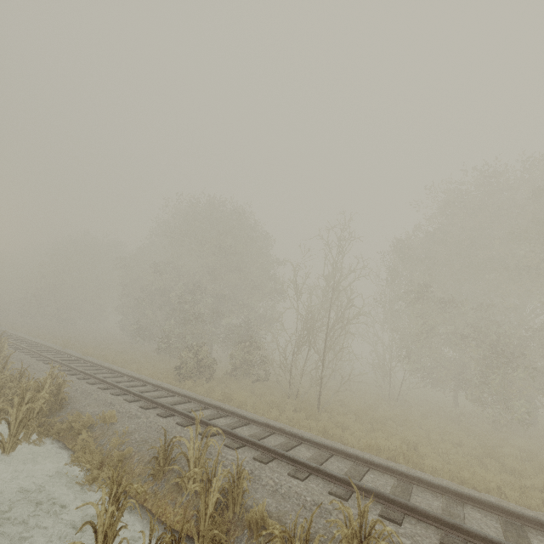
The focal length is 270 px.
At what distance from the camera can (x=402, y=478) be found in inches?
262

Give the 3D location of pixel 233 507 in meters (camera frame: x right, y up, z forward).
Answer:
(-0.73, -4.43, 5.11)

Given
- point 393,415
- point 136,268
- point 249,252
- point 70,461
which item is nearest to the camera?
point 70,461

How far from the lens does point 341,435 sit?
35.8ft

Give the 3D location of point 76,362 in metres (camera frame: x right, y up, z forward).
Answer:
(-11.08, -5.14, 15.45)

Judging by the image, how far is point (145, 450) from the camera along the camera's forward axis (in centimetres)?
696

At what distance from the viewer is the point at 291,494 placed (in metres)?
5.67

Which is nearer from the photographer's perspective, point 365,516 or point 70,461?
point 365,516

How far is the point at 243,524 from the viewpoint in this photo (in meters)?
4.92

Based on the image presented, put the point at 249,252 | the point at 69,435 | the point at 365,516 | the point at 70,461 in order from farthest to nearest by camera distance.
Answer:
the point at 249,252 → the point at 69,435 → the point at 70,461 → the point at 365,516

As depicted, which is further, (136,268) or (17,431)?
(136,268)

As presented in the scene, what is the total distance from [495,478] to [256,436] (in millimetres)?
7042

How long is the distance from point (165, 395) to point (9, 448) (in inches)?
192

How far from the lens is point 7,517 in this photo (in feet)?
17.1

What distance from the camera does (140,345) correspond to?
102 ft

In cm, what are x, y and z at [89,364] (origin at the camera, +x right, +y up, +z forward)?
(-1056, -534, 1575)

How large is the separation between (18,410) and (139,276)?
27.9 metres

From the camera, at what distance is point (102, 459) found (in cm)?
696

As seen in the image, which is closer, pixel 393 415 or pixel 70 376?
pixel 70 376
